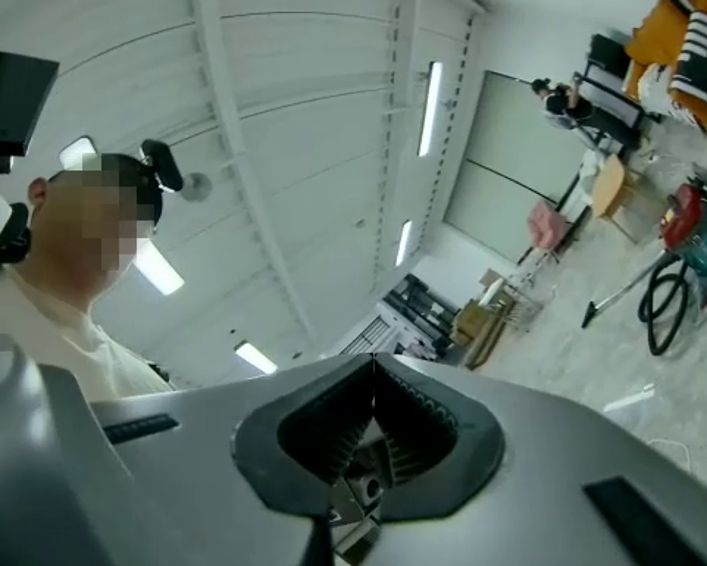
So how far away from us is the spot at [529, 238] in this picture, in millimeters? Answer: Its depth is about 3721 millimeters.
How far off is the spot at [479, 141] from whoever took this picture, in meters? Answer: The camera is 3.276 meters from the spot at [479, 141].
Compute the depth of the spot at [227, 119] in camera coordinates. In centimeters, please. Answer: Its depth is about 107.9 centimeters.
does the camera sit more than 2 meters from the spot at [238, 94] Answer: No.
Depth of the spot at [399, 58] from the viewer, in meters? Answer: About 1.604 meters from the camera.
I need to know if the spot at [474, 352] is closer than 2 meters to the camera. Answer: No.
